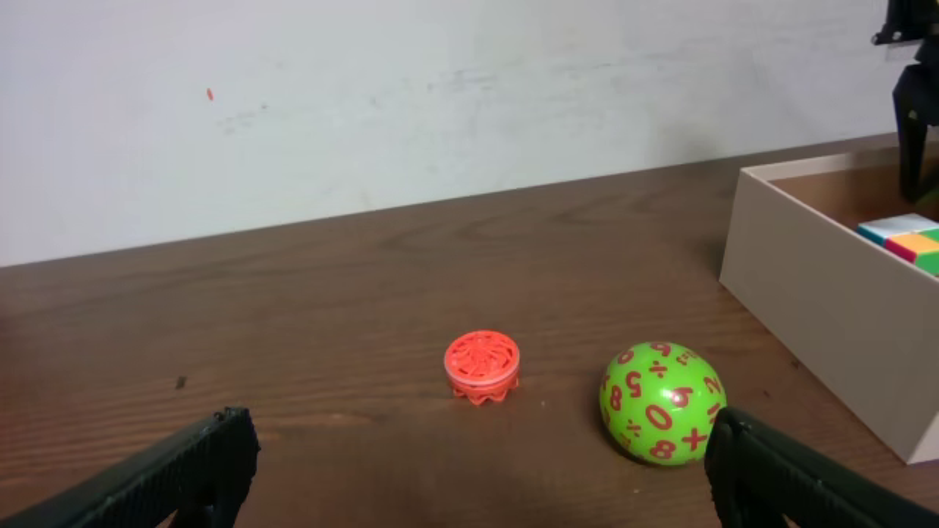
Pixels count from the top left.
> To make space for a caption beside the ball, away from the orange disc, should the image be padded on the right or left edge?
Right
> Moving the ball only sideways to close the gap with the orange disc, does it go right or left?
Left
> Where, right or left, would the multicoloured cube at (904,233) be in a top-bottom flipped copy of the picture?
Right
> In a top-bottom mirrored copy of this photo, which side shows the multicoloured cube at (904,233), left or right?
Right
